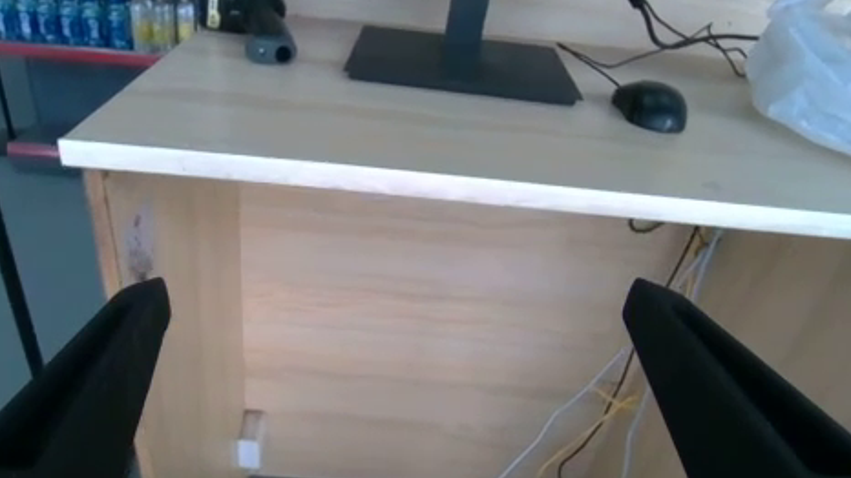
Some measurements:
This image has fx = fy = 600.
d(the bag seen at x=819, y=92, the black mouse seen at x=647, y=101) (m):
0.140
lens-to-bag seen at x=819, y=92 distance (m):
0.499
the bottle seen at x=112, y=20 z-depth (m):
1.480
